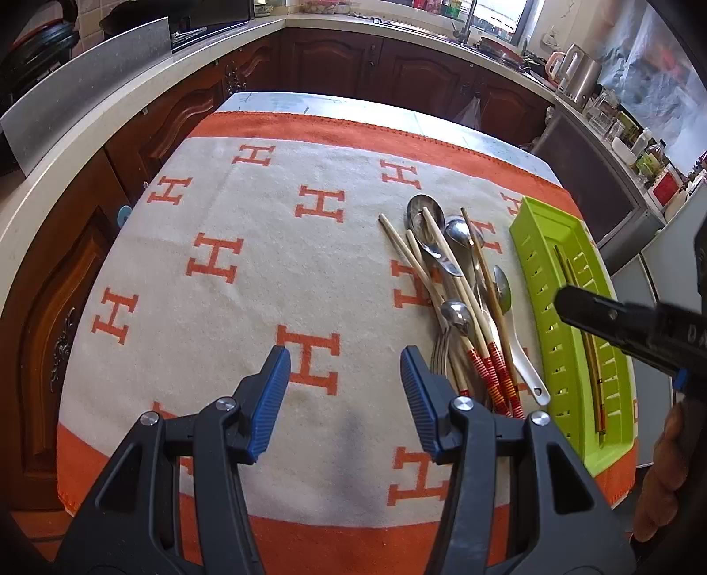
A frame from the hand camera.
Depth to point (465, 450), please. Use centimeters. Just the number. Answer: 6
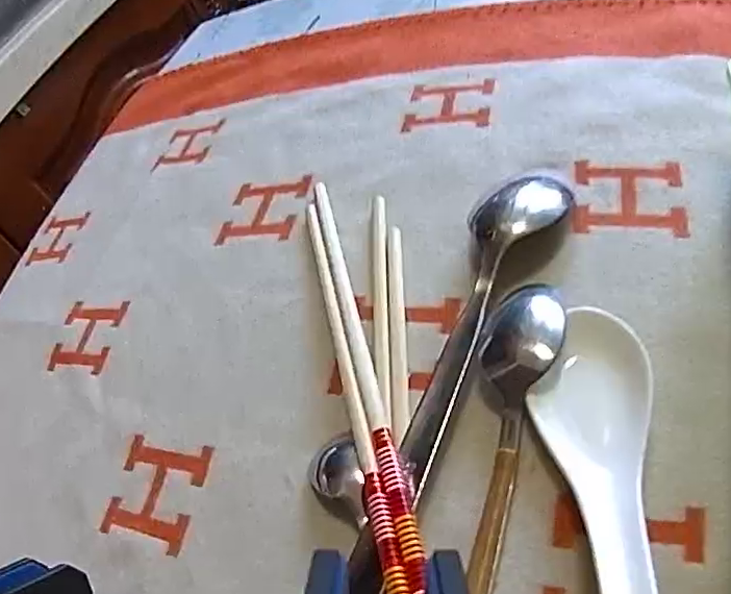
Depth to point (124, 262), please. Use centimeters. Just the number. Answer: 34
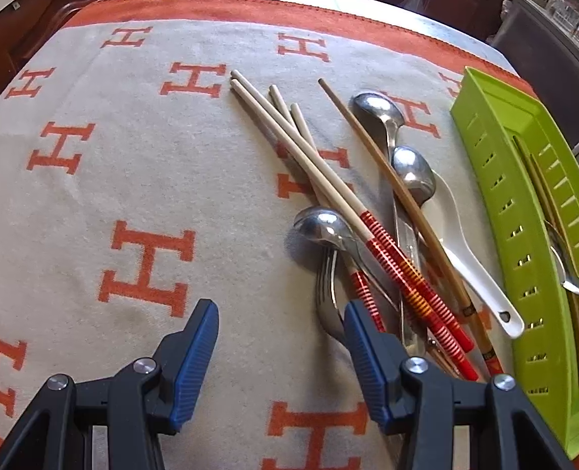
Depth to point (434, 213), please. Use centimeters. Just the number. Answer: 18
